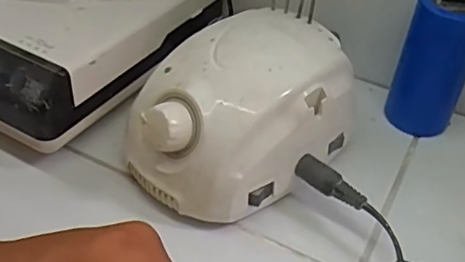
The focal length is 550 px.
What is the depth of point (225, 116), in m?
0.314
